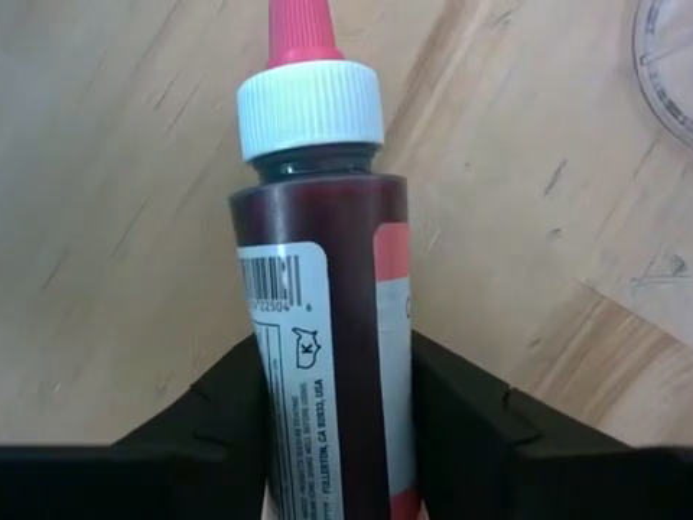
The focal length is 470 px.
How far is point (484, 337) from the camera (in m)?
0.114
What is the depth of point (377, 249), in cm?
7.5
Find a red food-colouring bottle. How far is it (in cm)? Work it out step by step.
Pixel: (322, 230)
Endpoints: (241, 263), (407, 257)
Size in pixels = sqrt((407 - 241)**2 + (263 - 257)**2) = 166 px
Real size ~ 2.8 cm
Distance from the camera = focal length * real size / size in pixels = 470 * 2.8 / 166 = 7.9 cm
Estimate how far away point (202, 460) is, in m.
0.047
